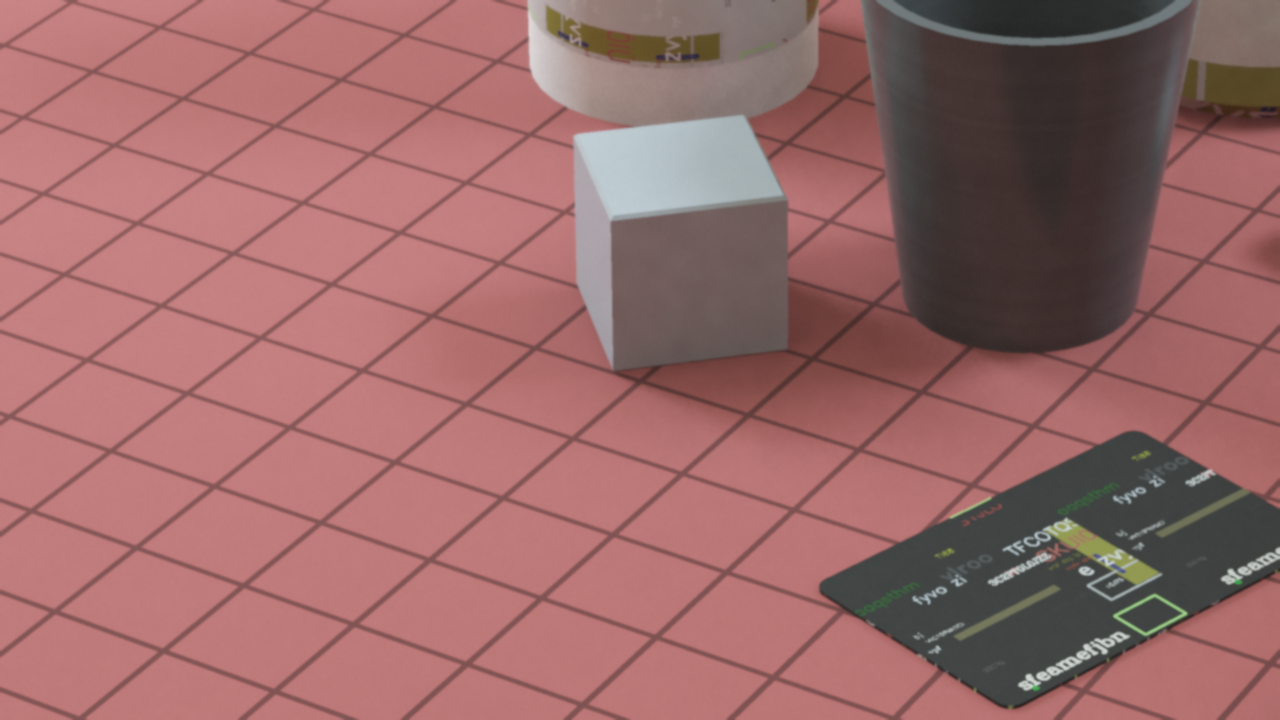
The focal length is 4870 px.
the depth at the card at pixel (1066, 568)? No need to be exact.

925 mm

camera to the cube at pixel (681, 242) distance pls
No need to be exact.

977 mm

Say which is nearer to the lens: the spot at (825, 1) or the spot at (755, 674).

the spot at (755, 674)

Which is farther out, the spot at (230, 683) or the spot at (123, 165)?

the spot at (123, 165)

Any idea how far the spot at (953, 552) is from the card at pixel (1066, 568)? No need to be exact.

22 mm

Could you check if the spot at (953, 552) is closer to the camera than 2000 mm?

yep

Distance between the spot at (230, 683) and the cube at pixel (681, 242) please
No need to be exact.

142 mm

